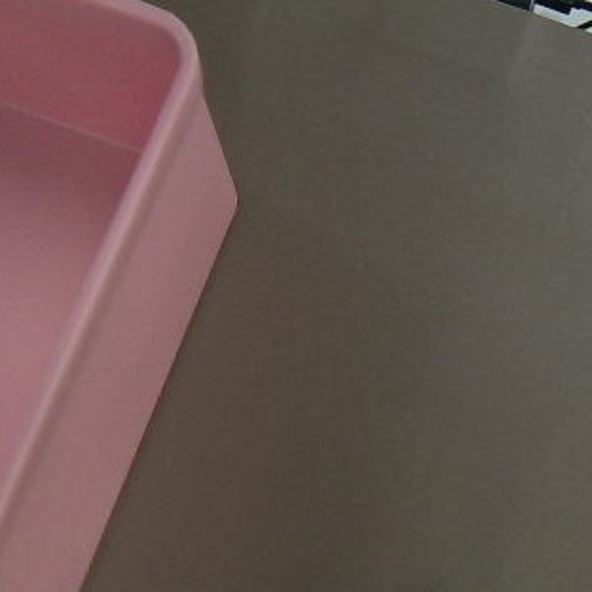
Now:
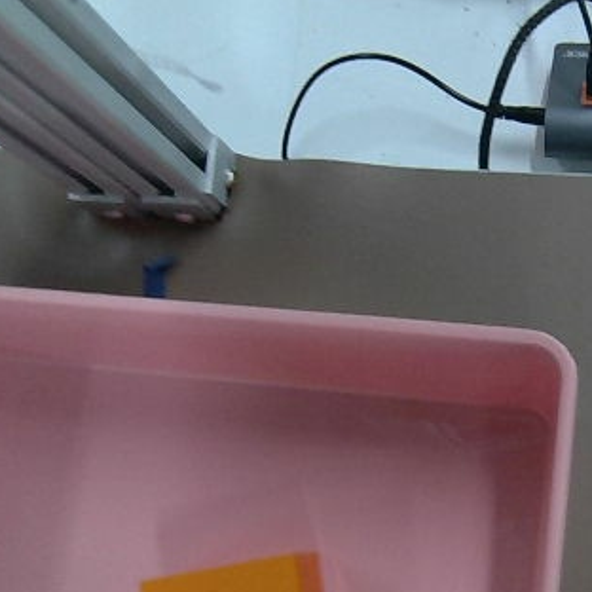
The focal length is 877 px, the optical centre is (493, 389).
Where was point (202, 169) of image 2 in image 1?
out of view
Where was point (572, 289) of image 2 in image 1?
[301, 67]
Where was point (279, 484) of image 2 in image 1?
out of view
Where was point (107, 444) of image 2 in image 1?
out of view
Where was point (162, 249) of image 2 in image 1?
out of view
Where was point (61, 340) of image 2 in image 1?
out of view
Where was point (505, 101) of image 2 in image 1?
out of view
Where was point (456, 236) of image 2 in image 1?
out of view
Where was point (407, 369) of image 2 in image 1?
[55, 66]
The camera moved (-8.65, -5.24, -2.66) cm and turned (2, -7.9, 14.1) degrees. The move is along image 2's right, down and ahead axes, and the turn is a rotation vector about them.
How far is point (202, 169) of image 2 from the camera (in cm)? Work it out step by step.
Match in image 1: out of view, so can't triangulate
Depth ~ 37.4 cm
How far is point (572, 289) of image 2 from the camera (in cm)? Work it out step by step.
Match in image 1: (301, 67)
Lens distortion: small
With the camera's turn undone = (301, 67) rotated by (-2, 7.9, -14.1) degrees = (359, 148)
Parallax in x = 359 - 572 = -213 px
Pixels from centre = 359 - 493 = -134 px
Depth = (focal length * move right - pixels from centre * move ahead) / parallax = (877 * (-8.65) - (-134) * (-2.66)) / (-213) = (-7586.05 - 356.44) / (-213) = -7942.49 / (-213) = 37.3 cm
